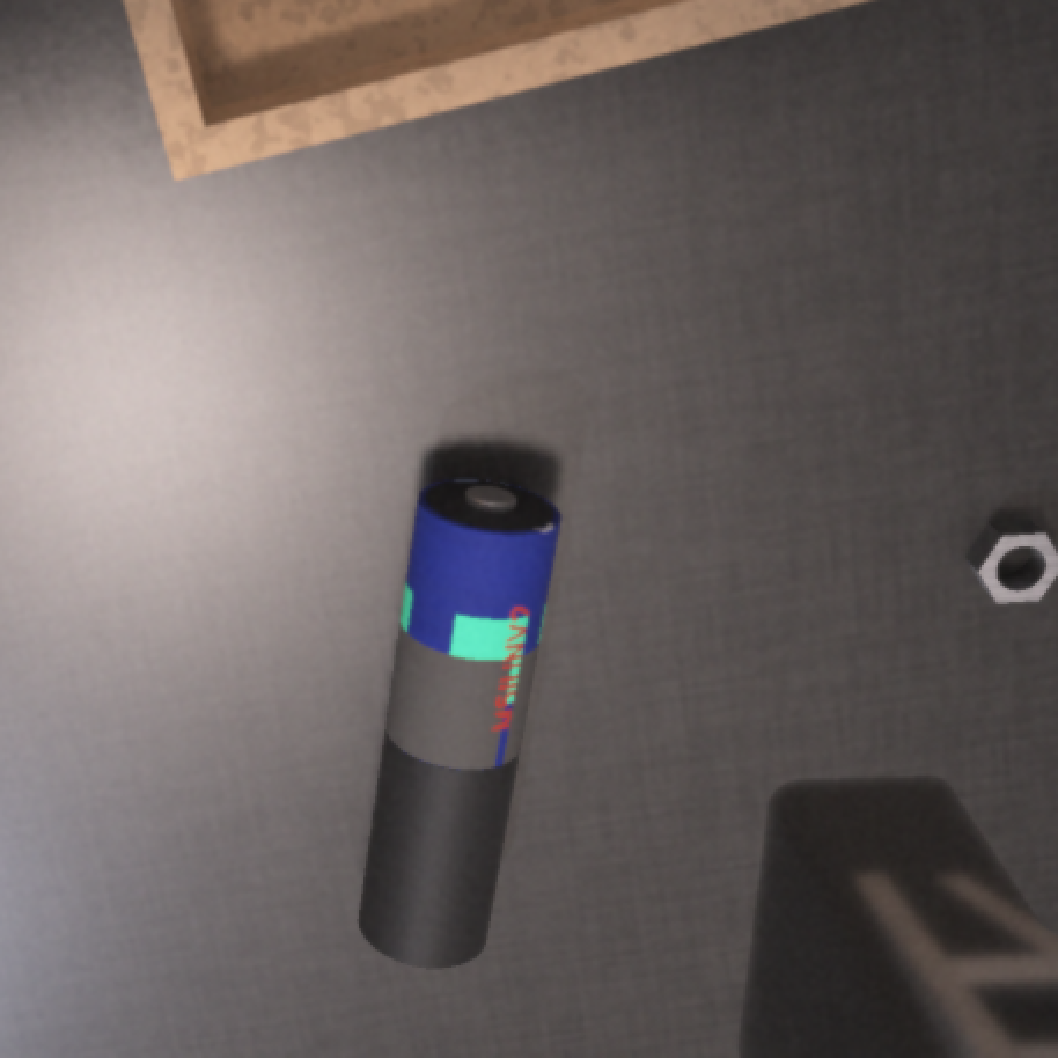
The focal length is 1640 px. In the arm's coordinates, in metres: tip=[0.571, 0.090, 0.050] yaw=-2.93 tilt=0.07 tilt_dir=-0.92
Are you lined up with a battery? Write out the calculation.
Battery: at (457, 718)
Spot straight below the gripper: (216, 345)
Gap right in the picture ≈ 0.030 m
Gap up in the picture ≈ -0.044 m
Picture right, in the arm's axes = (cos(yaw), sin(yaw)) = (cos(-2.93), sin(-2.93)) = (-0.978, -0.210)
Picture up, in the arm's axes = (-sin(yaw), cos(yaw)) = (0.210, -0.978)
Move = gap right × picture right + gap up × picture up = 0.030 × (-0.978, -0.210) + (-0.044) × (0.210, -0.978) = (-0.039, 0.037) m
New position = tip + move = (0.571, 0.090) + (-0.039, 0.037) = (0.532, 0.127) m
Length of the move = √((-0.039)² + 0.037²) = 0.054 m
Lined up (within 0.02 m)? 0.054 ≥ 0.02, so no
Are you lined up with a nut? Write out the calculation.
Nut: at (1022, 579)
Spot straight below the gripper: (216, 345)
Gap right in the picture ≈ 0.106 m
Gap up in the picture ≈ -0.033 m
Picture right, in the arm's axes = (cos(yaw), sin(yaw)) = (cos(-2.93), sin(-2.93)) = (-0.978, -0.210)
Picture up, in the arm's axes = (-sin(yaw), cos(yaw)) = (0.210, -0.978)
Move = gap right × picture right + gap up × picture up = 0.106 × (-0.978, -0.210) + (-0.033) × (0.210, -0.978) = (-0.111, 0.010) m
New position = tip + move = (0.571, 0.090) + (-0.111, 0.010) = (0.460, 0.100) m
Length of the move = √((-0.111)² + 0.010²) = 0.111 m
Lined up (within 0.02 m)? 0.111 ≥ 0.02, so no
